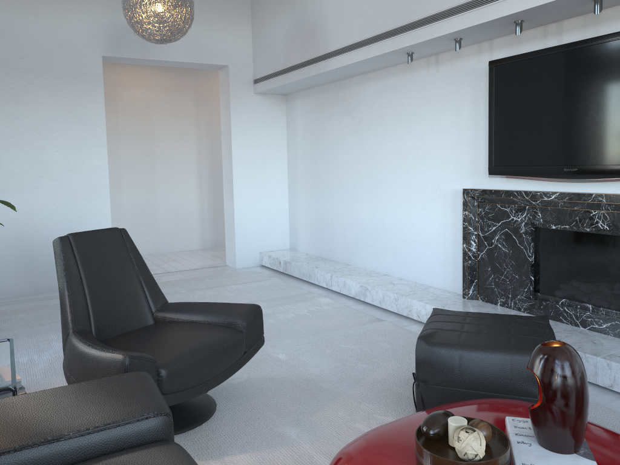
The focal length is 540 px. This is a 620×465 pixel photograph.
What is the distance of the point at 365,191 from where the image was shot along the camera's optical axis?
189 inches

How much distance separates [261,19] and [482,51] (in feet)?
8.99

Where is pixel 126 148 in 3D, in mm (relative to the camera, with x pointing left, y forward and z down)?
(2297, 6727, -789)

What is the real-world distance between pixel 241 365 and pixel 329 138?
3.21 meters

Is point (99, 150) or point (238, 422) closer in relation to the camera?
point (238, 422)

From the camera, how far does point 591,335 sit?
2905 millimetres

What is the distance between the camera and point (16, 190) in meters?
4.75

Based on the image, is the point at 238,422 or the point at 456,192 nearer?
the point at 238,422

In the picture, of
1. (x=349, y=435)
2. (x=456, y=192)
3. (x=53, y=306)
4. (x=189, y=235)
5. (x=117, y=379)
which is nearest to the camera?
(x=117, y=379)

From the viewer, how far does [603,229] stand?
2916 millimetres

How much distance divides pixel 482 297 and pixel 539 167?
40.0 inches

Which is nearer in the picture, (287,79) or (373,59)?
(373,59)

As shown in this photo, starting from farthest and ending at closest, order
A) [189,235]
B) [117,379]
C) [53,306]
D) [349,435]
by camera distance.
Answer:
[189,235]
[53,306]
[349,435]
[117,379]

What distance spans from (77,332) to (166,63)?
3797 millimetres

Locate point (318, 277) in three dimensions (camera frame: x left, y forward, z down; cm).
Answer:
(-7, 486, 60)

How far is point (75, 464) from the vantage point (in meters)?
1.44

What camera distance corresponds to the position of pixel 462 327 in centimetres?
237

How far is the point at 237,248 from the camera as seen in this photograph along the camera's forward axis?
584 centimetres

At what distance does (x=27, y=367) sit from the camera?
3027 millimetres

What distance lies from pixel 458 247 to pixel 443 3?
1.65 metres

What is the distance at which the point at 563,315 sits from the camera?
10.2 ft

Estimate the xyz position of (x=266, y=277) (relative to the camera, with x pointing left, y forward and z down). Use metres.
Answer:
(0.44, 5.35, 0.66)

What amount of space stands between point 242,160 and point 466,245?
2.89 metres
